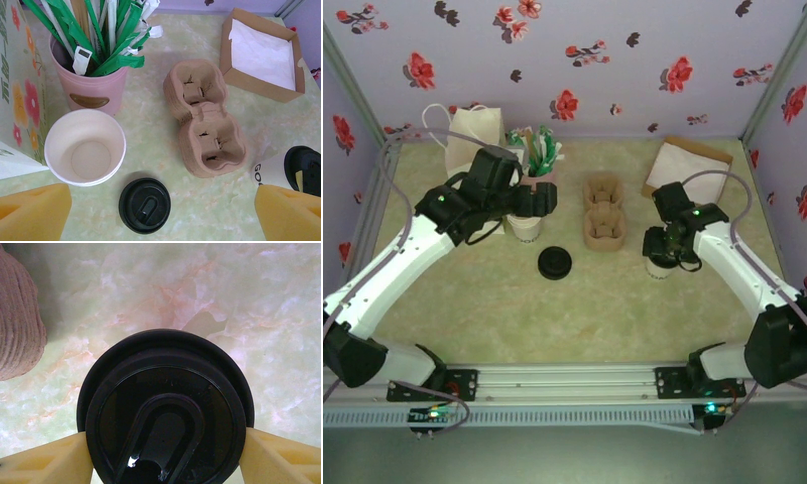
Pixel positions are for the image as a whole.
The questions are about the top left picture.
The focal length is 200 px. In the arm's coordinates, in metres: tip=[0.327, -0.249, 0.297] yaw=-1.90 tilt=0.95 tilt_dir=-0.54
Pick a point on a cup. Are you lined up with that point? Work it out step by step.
Cup: at (271, 171)
Where the gripper would land if lowered straight down: (117, 197)
Offset right in the image ≈ 0.269 m
Offset up in the image ≈ 0.051 m
Image right, in the arm's axes = (cos(yaw), sin(yaw)) = (cos(-1.90), sin(-1.90)) = (-0.323, -0.946)
Image up, in the arm's axes = (-sin(yaw), cos(yaw)) = (0.946, -0.323)
Move = offset right × image right + offset up × image up = 0.269 × (-0.323, -0.946) + 0.051 × (0.946, -0.323) = (-0.039, -0.271) m
Goal = tip + move = (0.327, -0.249) + (-0.039, -0.271) = (0.288, -0.520) m
Distance to move = √((-0.039)² + (-0.271)²) = 0.274 m
Lined up (within 0.02 m)? 0.274 ≥ 0.02, so no
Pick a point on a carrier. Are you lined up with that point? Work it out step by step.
Carrier: at (205, 126)
Where the gripper would land if lowered straight down: (117, 197)
Offset right in the image ≈ 0.137 m
Offset up in the image ≈ 0.121 m
Image right, in the arm's axes = (cos(yaw), sin(yaw)) = (cos(-1.90), sin(-1.90)) = (-0.323, -0.946)
Image up, in the arm's axes = (-sin(yaw), cos(yaw)) = (0.946, -0.323)
Move = offset right × image right + offset up × image up = 0.137 × (-0.323, -0.946) + 0.121 × (0.946, -0.323) = (0.070, -0.169) m
Goal = tip + move = (0.327, -0.249) + (0.070, -0.169) = (0.397, -0.418) m
Distance to move = √(0.070² + (-0.169)²) = 0.183 m
Lined up (within 0.02 m)? 0.183 ≥ 0.02, so no
